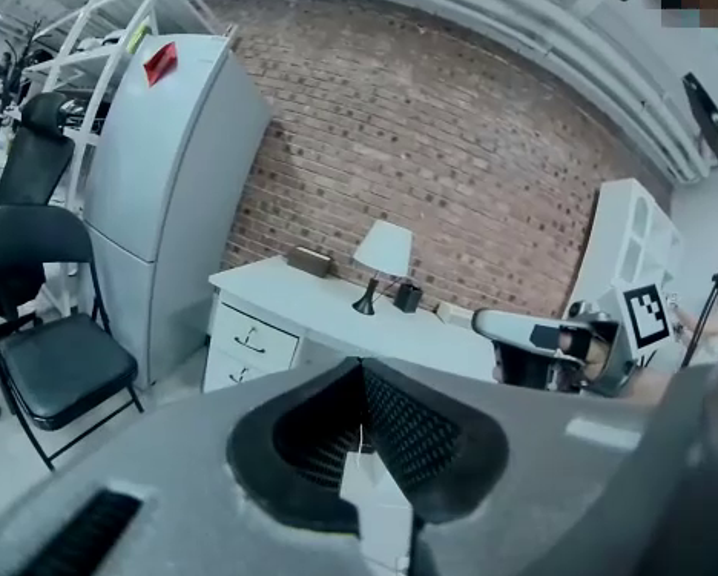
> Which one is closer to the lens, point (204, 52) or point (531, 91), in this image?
point (204, 52)
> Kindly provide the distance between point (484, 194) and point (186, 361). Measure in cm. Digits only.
195
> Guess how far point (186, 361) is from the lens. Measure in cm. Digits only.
116
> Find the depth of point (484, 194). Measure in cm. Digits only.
114
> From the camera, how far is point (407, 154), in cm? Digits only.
110
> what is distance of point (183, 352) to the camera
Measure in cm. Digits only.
111
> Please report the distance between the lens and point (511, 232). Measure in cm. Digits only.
120
